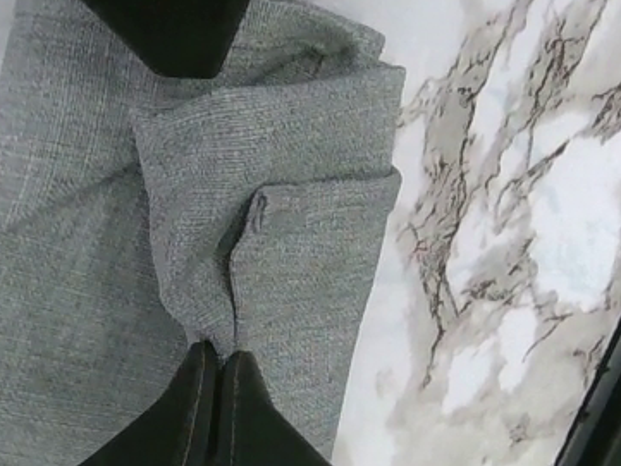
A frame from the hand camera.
Please estimate how far pixel (239, 270) lies from pixel (439, 198). Report lengths in inches. No need to be exact. Reply in plain English. Pixel (239, 270) and pixel (439, 198) sit about 3 inches from each other.
please estimate depth for pixel (541, 432)
Report lengths in inches. No need to be exact. Reply in plain English. In camera coordinates, pixel (541, 432) has a depth of 9 inches.
Please identify which of pixel (239, 270) and pixel (535, 165) is nearest the camera. Reply in plain English. Comparing how far pixel (239, 270) and pixel (535, 165) are from the camera, the nearer is pixel (239, 270).
how far away is pixel (425, 186) from the camera in this shot
Report lengths in inches. No need to be exact. Reply in plain English. The range from the camera to pixel (425, 186) is 8 inches.
Is pixel (14, 134) nearer the camera than pixel (439, 198), or is it the reverse? Reply in plain English. In the depth comparison of pixel (14, 134) and pixel (439, 198), the closer one is pixel (14, 134).
Could you estimate how far pixel (528, 28) is from the camera? Report lengths in inches. No need to be exact. Reply in plain English. The photo places pixel (528, 28) at a depth of 8 inches.
